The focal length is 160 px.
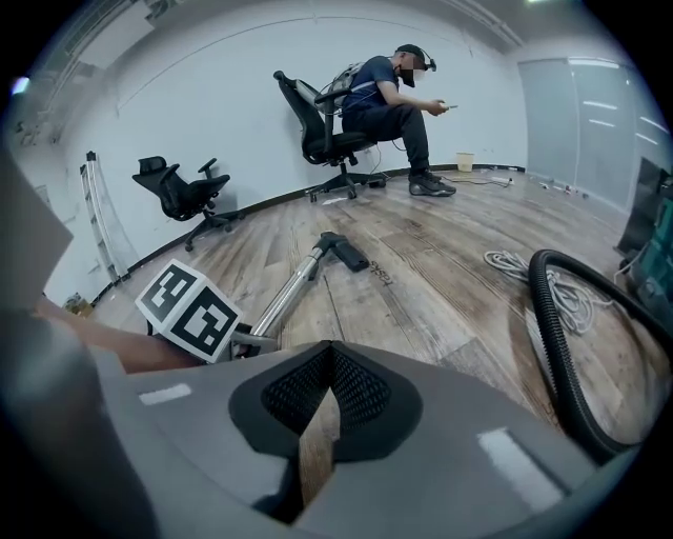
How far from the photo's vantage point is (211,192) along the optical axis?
1159 millimetres

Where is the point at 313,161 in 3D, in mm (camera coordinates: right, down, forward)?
(-170, -873, 1207)

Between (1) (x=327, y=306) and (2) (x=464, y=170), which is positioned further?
(2) (x=464, y=170)

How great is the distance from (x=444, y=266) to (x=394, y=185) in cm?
118.5

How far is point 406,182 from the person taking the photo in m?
1.32

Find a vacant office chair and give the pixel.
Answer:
(185, 190)

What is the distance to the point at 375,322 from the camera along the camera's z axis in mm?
268

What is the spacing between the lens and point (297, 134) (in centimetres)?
135.1

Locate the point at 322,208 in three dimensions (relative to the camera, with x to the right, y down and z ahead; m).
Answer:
(-0.079, -0.376, 1.039)

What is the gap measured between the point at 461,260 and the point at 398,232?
0.24m

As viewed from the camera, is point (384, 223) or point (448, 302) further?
point (384, 223)

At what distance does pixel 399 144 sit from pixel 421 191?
3.996ft

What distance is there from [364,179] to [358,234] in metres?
0.97

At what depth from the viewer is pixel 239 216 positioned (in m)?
1.57

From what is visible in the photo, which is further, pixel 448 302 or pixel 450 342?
pixel 448 302

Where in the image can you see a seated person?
(389, 106)

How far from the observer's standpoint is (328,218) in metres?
0.82

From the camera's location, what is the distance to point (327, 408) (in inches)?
6.84

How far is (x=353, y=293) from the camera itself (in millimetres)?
342
